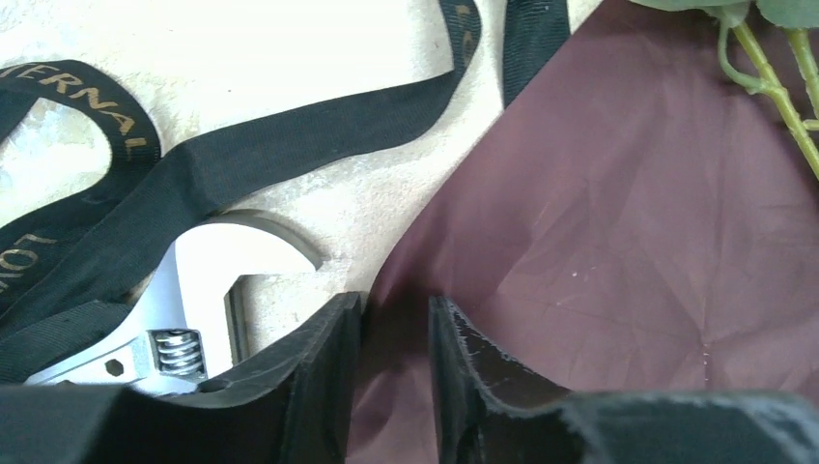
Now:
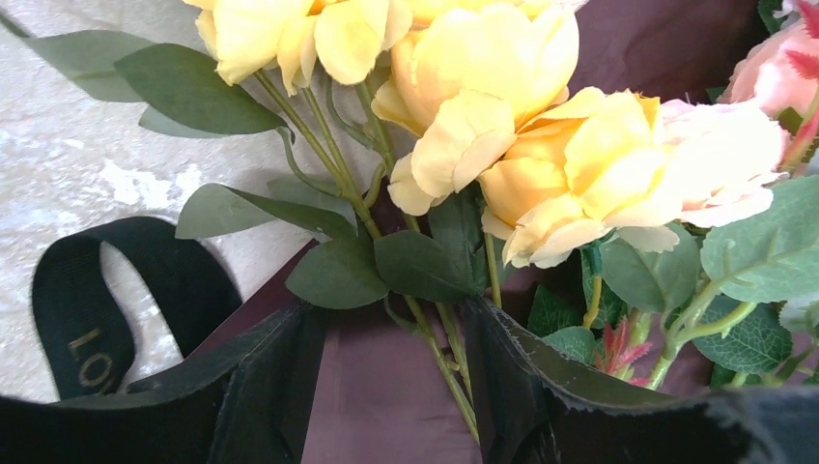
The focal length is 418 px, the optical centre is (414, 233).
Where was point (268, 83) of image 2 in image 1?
out of view
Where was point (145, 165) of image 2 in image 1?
out of view
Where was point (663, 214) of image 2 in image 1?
out of view
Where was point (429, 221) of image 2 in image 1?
out of view
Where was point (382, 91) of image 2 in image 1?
out of view
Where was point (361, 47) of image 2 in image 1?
out of view
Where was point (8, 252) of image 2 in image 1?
out of view
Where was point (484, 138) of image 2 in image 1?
out of view
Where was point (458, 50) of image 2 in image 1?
out of view
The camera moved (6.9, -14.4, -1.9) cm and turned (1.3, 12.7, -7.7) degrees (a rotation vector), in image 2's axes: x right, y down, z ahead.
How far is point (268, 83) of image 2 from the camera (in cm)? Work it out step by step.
Match in image 1: out of view, so can't triangulate
Depth by eye ≈ 12.5 cm
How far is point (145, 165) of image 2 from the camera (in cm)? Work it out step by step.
Match in image 1: out of view, so can't triangulate
Depth by eye ≈ 13.6 cm
